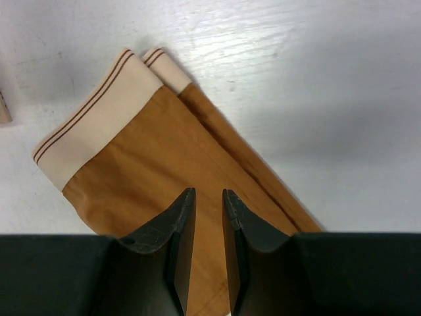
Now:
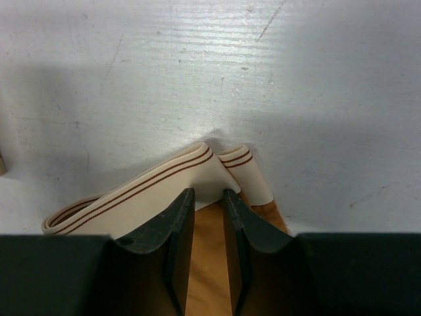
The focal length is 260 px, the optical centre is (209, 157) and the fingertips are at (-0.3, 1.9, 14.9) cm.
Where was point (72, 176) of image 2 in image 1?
[63, 105]
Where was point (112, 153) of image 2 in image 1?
[90, 71]
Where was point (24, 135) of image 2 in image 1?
[21, 79]
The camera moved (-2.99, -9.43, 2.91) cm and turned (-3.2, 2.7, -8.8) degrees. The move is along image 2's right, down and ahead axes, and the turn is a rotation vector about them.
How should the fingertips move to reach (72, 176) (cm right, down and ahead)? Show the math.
Match in image 1: (63, 105)
Lens distortion: small
With the camera's turn undone = (63, 105) rotated by (3.2, -2.7, 8.8) degrees = (55, 64)
Parallax in y = 64 − 176 = -112 px
Pixels from centre = 64 − 157 = -93 px
Depth = (focal length × move down − pixels from centre × move ahead) ÷ parallax = (260 × (-9.43) − (-93) × 2.91) ÷ (-112) = (-2451.8 − (-270.63)) ÷ (-112) = -2181.17 ÷ (-112) = 19.5 cm
Right of the camera = (x − centre x) × depth ÷ focal length = (72 − 209) × 19.5 ÷ 260 = -10.3 cm
Down from the camera = (y − centre y) × depth ÷ focal length = (176 − 157) × 19.5 ÷ 260 = 1.4 cm
Offset = (right, down, depth) − fingertips = (-10.3, 1.4, 19.5) − (-0.3, 1.9, 14.9) = (-10.0, -0.5, 4.6) cm
Is that point where the fingertips would close? no
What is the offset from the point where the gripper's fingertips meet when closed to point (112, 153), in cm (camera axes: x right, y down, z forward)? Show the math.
Match in image 1: (90, 71)
Lens distortion: small
With the camera's turn undone = (90, 71) rotated by (3.2, -2.7, 8.8) degrees = (88, 33)
Parallax in y = 33 − 153 = -120 px
Pixels from centre = 33 − 157 = -124 px
Depth = (focal length × move down − pixels from centre × move ahead) ÷ parallax = (260 × (-9.43) − (-124) × 2.91) ÷ (-120) = (-2451.8 − (-360.84)) ÷ (-120) = -2090.96 ÷ (-120) = 17.4 cm
Right of the camera = (x − centre x) × depth ÷ focal length = (112 − 209) × 17.4 ÷ 260 = -6.5 cm
Down from the camera = (y − centre y) × depth ÷ focal length = (153 − 157) × 17.4 ÷ 260 = -0.3 cm
Offset = (right, down, depth) − fingertips = (-6.5, -0.3, 17.4) − (-0.3, 1.9, 14.9) = (-6.2, -2.2, 2.5) cm
Is that point where the fingertips would close? no
